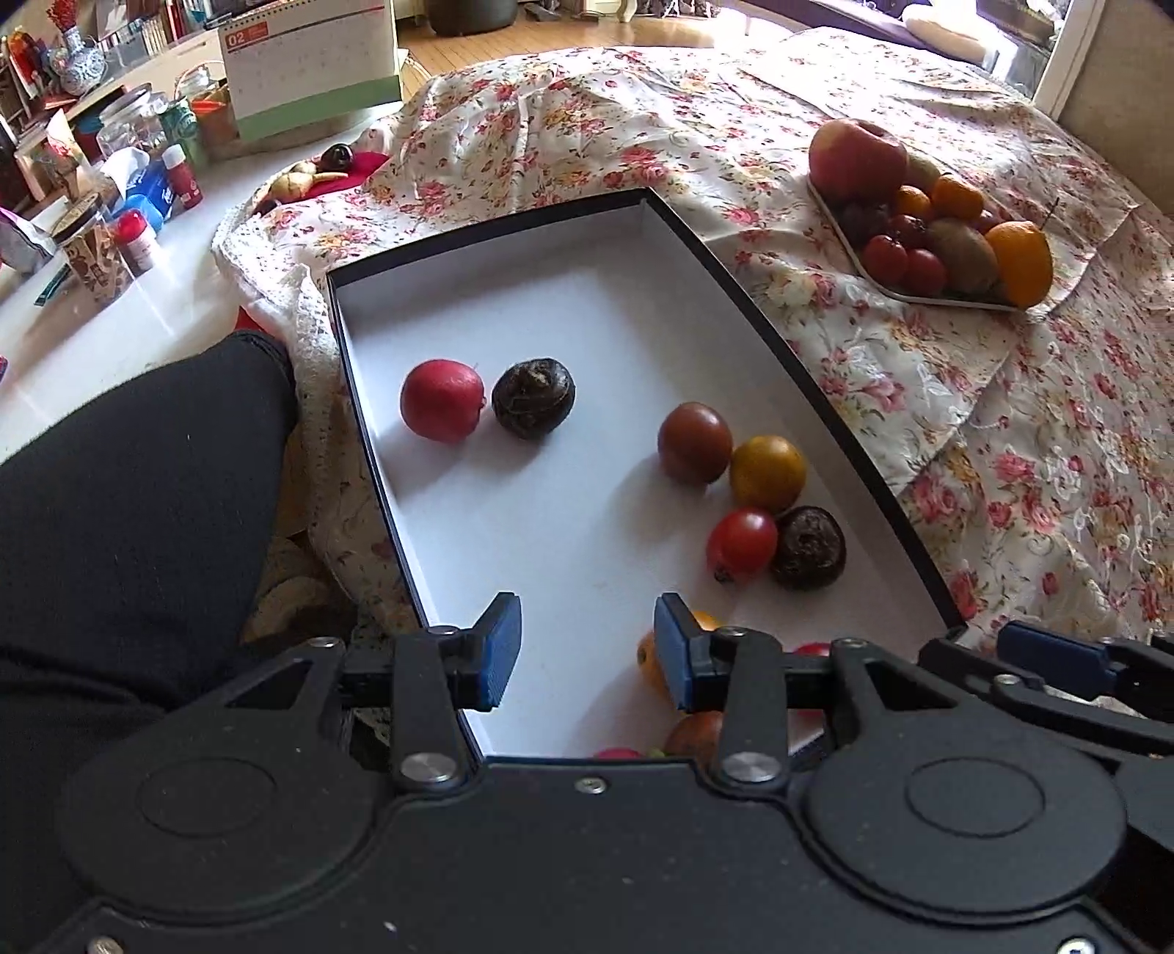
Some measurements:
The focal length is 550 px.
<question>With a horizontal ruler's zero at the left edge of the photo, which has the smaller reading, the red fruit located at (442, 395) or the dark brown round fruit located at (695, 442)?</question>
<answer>the red fruit</answer>
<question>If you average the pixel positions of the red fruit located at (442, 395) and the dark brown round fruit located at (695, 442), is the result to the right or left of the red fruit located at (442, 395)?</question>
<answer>right</answer>
